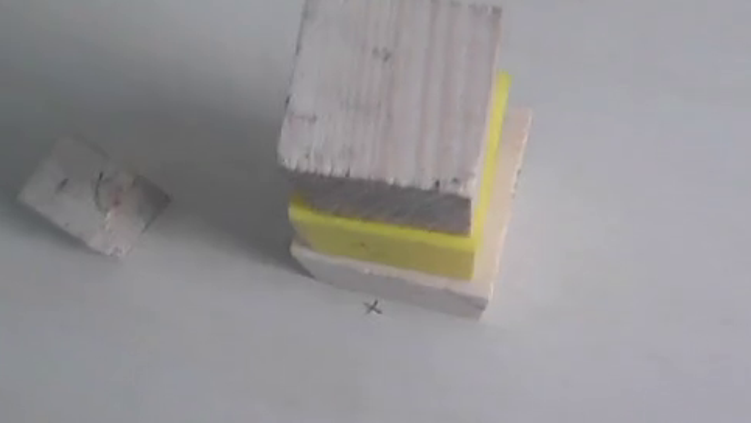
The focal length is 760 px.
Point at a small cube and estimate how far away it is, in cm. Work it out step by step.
Pixel: (80, 190)
Edges: (69, 234), (116, 164)
Span in the image = sqrt((116 - 69)**2 + (234 - 164)**2) = 84 px
Real span ~ 3.8 cm
Depth = focal length * real span / span in the image = 760 * 3.8 / 84 = 34.4 cm
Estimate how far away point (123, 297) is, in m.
0.37
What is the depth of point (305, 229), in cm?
25.0
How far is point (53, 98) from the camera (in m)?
0.39
